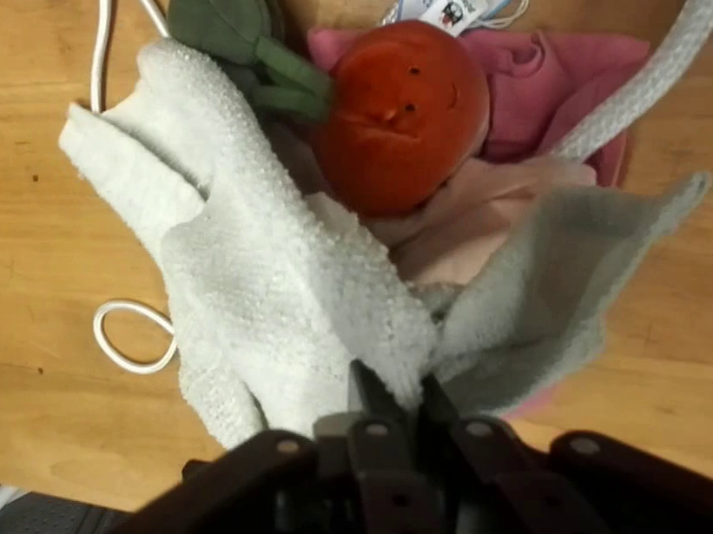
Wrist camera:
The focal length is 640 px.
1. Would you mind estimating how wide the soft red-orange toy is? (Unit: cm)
~7.5 cm
